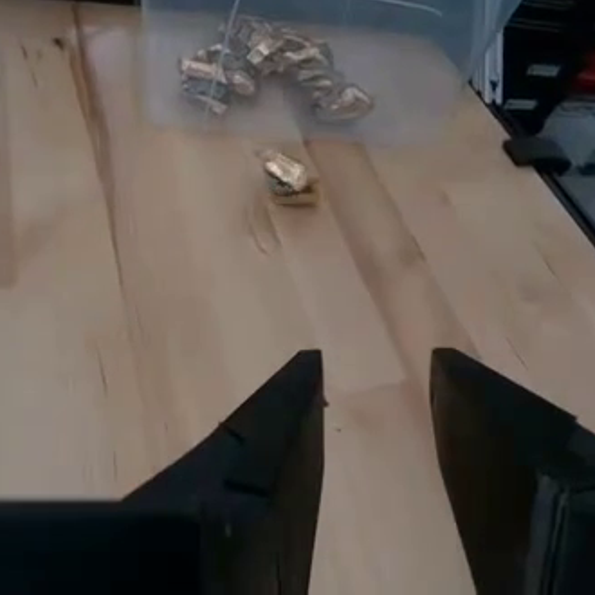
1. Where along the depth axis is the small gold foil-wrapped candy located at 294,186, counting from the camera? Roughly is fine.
35 cm
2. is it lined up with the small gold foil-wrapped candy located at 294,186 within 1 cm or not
No
